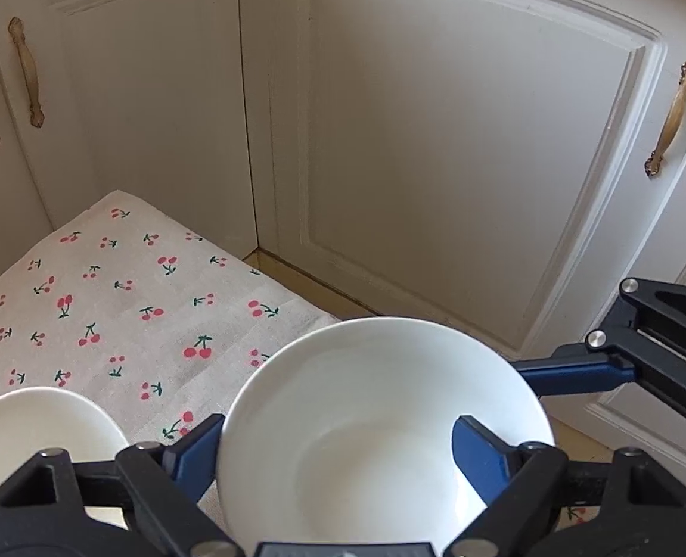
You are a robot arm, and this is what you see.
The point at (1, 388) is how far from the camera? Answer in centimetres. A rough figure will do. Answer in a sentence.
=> The point at (1, 388) appears at a camera distance of 20 cm.
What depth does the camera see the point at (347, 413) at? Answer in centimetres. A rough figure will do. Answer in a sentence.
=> Relative to the camera, the point at (347, 413) sits at a depth of 17 cm.
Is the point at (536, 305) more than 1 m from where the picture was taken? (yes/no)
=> No
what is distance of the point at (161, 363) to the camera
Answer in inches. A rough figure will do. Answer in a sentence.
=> The point at (161, 363) lies at roughly 9 in from the camera.
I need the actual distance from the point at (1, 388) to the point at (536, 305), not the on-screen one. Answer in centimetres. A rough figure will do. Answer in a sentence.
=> From the point at (1, 388) to the point at (536, 305) it is 63 cm.
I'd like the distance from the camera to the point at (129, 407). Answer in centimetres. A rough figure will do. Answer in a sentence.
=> The point at (129, 407) has a depth from the camera of 20 cm.
